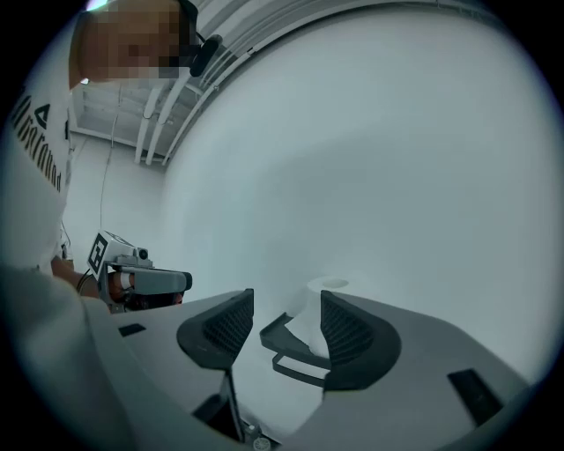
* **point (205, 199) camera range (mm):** 561
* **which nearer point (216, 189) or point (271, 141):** point (271, 141)
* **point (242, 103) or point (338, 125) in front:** point (338, 125)
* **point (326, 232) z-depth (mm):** 256
